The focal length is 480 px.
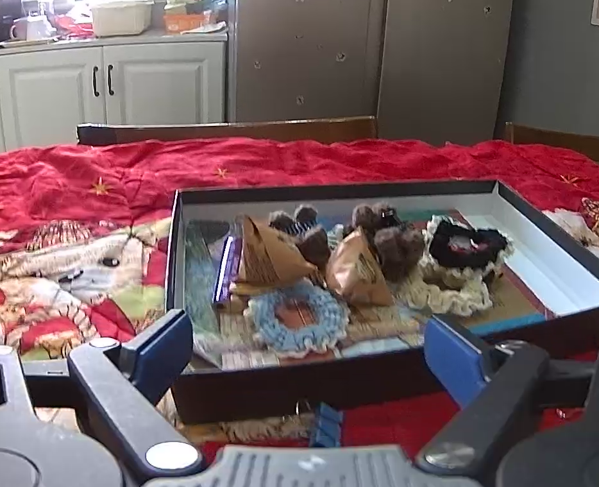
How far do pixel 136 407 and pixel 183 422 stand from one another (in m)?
0.18

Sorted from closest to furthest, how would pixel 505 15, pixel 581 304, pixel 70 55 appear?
pixel 581 304 → pixel 505 15 → pixel 70 55

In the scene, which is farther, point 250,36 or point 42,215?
point 250,36

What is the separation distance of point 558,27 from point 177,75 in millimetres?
1335

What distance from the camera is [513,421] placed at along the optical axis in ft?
0.23

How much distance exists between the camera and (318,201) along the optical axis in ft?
1.41

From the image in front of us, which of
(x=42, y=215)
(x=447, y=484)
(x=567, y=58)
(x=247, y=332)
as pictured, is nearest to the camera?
(x=447, y=484)

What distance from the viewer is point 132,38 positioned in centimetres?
154.6

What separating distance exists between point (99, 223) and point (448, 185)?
33.8 centimetres

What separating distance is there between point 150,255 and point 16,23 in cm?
173.0

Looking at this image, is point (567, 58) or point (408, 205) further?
point (567, 58)

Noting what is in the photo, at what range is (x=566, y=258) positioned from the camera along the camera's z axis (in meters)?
0.36

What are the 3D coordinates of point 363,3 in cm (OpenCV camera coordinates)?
(18.8, -71.0, 128.4)

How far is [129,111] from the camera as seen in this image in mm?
1662

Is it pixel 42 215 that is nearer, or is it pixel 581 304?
pixel 581 304

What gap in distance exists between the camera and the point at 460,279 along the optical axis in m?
0.34

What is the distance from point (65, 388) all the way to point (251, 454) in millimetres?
53

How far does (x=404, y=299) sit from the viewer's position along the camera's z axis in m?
0.33

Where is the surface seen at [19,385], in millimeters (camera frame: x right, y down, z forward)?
(-53, 28, 77)

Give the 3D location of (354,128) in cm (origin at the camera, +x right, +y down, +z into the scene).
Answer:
(8.4, -17.3, 70.6)

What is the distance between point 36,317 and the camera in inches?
11.79

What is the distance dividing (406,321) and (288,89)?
1188mm

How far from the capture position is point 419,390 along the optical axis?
0.26m
